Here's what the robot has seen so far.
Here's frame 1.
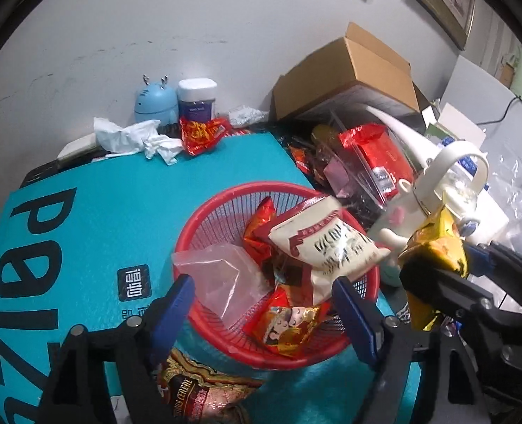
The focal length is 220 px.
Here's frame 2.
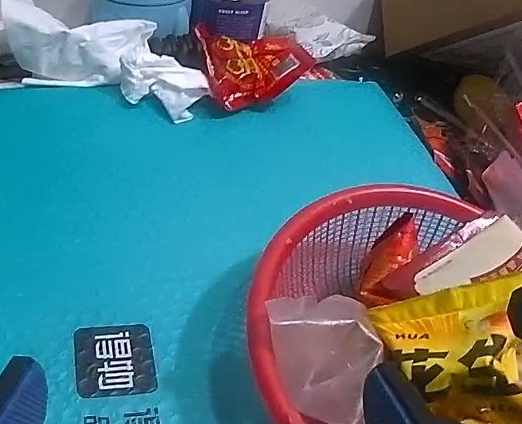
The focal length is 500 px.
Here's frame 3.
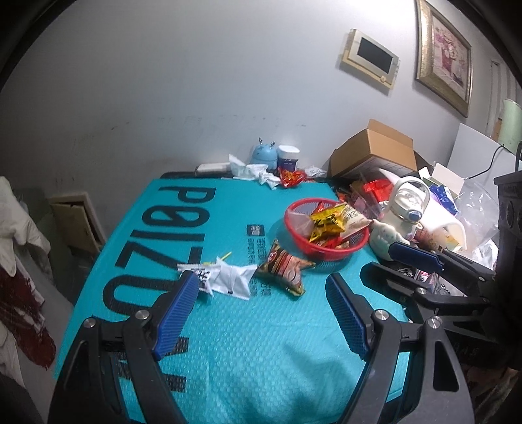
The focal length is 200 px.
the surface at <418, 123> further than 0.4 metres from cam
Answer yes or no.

Yes.

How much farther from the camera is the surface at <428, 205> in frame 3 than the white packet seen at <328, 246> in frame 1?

0.199 metres.

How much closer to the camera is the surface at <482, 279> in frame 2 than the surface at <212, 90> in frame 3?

0.321 metres.

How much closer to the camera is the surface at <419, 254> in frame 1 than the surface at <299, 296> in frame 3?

0.236 metres.

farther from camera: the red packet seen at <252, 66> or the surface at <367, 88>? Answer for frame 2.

The surface at <367, 88>.

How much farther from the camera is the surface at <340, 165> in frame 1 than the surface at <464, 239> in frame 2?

0.083 metres.

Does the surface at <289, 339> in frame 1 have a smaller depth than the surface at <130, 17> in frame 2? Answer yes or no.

Yes.

